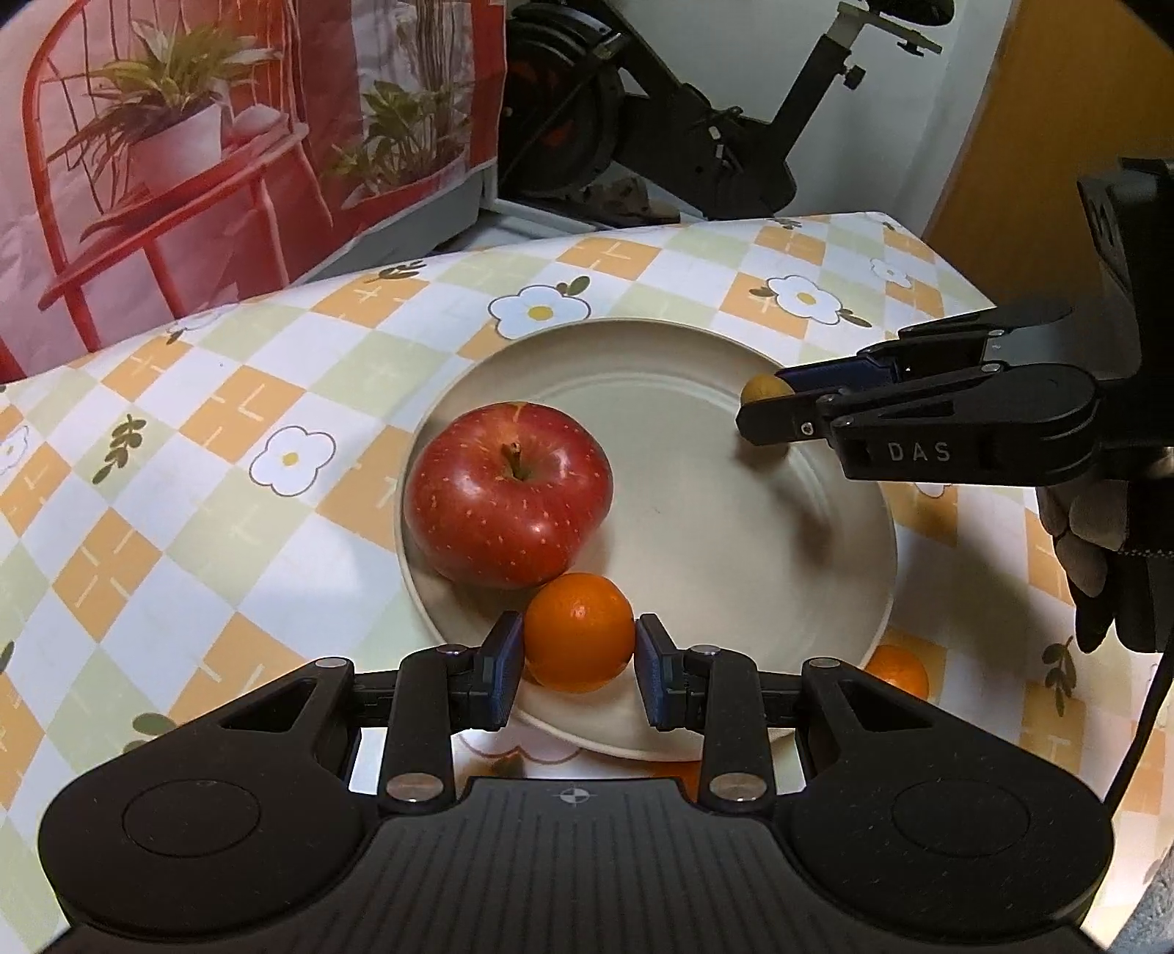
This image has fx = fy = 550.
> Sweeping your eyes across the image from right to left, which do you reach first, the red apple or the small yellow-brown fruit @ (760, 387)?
the small yellow-brown fruit
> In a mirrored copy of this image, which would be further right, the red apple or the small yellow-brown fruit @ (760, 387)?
the red apple
